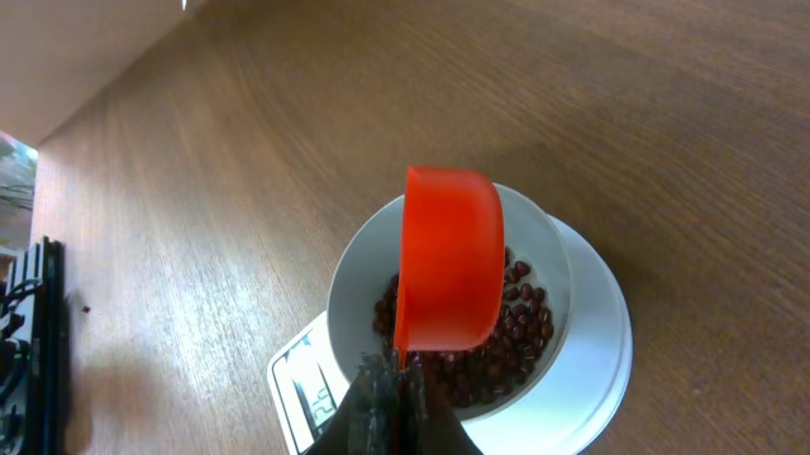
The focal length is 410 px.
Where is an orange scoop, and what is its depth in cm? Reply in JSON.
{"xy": [451, 260], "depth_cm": 9.8}
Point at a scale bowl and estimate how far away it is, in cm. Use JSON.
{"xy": [367, 269], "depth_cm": 23.1}
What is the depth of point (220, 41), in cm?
65.3
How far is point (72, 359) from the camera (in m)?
0.418
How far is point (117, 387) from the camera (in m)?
0.373
